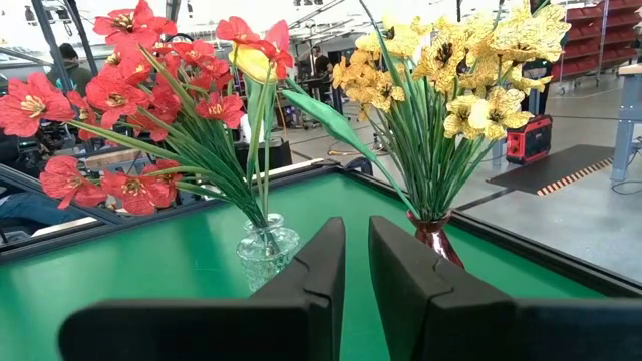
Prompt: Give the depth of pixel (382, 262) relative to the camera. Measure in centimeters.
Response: about 8.7 centimeters

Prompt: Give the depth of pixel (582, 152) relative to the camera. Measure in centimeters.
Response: about 316.6 centimeters

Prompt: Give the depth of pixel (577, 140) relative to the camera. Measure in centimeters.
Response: about 343.1 centimeters

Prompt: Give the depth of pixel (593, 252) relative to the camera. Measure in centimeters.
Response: about 176.1 centimeters

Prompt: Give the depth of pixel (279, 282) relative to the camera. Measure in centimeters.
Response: about 6.5 centimeters

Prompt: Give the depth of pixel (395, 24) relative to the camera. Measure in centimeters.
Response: about 31.9 centimeters

